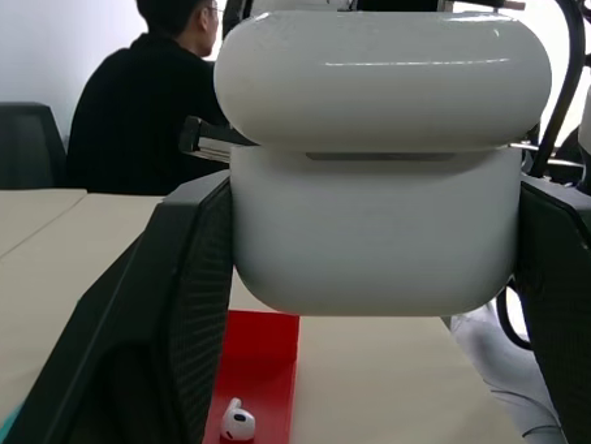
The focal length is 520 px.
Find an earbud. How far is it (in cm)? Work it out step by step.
Location: (237, 422)
Endpoints: (222, 418), (255, 421)
Size in the image = √((255 - 222)² + (421 - 418)²) = 33 px
Physical size ≈ 1.8 cm
Depth = focal length · physical size / size in the image = 520 · 1.8 / 33 = 28.4 cm
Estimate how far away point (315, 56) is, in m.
0.07
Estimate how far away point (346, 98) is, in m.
0.07
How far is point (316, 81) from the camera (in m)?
0.07
